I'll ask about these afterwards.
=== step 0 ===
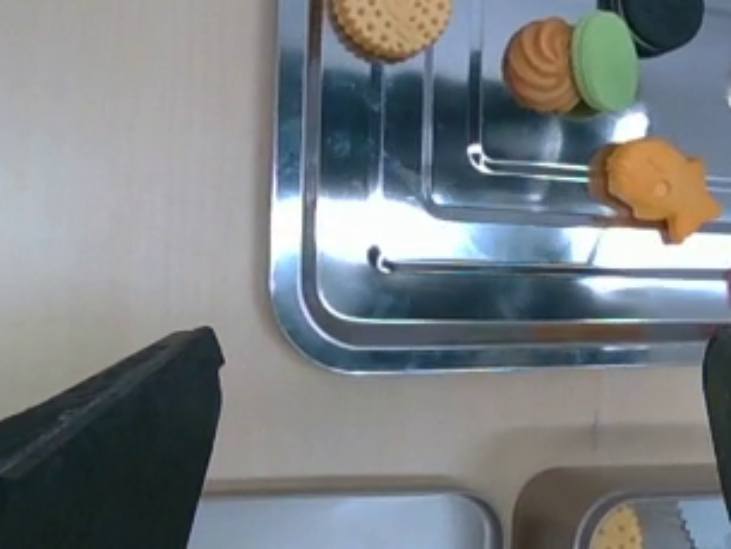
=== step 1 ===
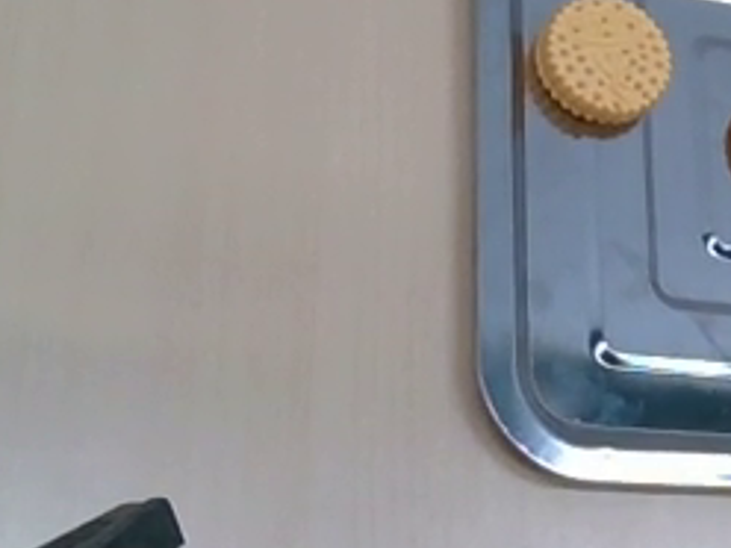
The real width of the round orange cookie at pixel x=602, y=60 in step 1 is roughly 4.8 cm.
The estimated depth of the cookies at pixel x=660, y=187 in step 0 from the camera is 42.5 cm.
